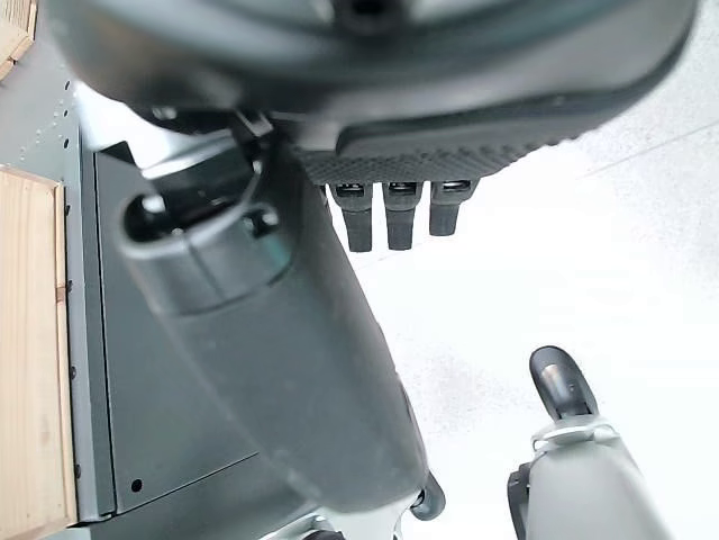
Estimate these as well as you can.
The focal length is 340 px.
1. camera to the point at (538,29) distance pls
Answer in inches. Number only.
1.6
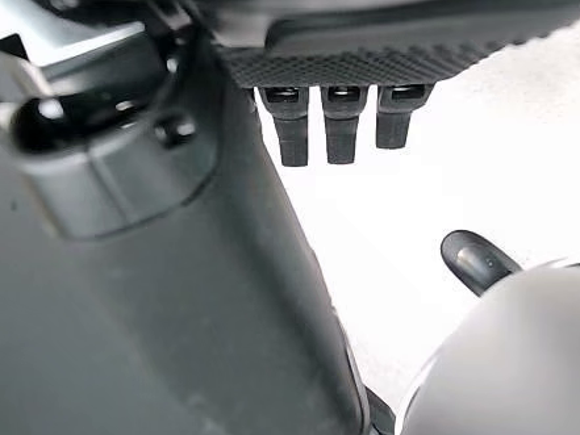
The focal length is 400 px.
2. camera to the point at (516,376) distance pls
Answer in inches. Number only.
2.4
